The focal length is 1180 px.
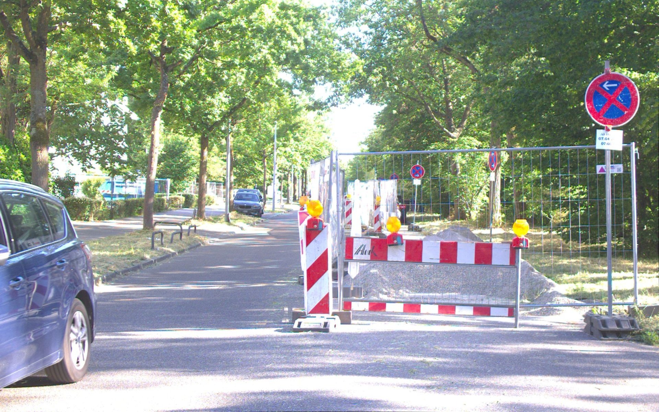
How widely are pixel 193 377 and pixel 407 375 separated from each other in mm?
1797

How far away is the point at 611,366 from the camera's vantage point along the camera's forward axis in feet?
35.3

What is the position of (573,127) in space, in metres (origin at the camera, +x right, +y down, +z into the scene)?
(5.78, -1.73, 27.57)

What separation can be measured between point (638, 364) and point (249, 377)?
145 inches

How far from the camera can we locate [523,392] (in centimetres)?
917

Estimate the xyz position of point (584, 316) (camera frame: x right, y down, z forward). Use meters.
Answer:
(3.28, 1.45, 15.05)

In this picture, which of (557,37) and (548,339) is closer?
(548,339)

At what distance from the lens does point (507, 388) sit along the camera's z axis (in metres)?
9.27

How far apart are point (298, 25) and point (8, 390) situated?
29.2 m

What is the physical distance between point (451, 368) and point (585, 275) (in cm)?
989

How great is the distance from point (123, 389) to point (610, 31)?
15200 mm

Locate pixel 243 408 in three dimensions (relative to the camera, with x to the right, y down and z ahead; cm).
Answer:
(-59, 145, 832)

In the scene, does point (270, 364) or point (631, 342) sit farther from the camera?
point (631, 342)

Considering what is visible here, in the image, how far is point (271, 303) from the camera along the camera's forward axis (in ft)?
54.1

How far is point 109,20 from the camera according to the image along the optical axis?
2504 cm

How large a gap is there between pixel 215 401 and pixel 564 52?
16306 millimetres

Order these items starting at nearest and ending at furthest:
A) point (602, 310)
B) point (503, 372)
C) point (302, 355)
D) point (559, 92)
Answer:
point (503, 372), point (302, 355), point (602, 310), point (559, 92)

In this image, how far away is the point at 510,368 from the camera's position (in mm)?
10389

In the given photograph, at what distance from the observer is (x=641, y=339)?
12529 millimetres

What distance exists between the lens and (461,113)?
53.7 metres

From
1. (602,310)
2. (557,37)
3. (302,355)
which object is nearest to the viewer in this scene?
(302,355)

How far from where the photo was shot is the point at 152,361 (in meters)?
10.9

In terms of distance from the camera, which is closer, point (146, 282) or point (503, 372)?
point (503, 372)
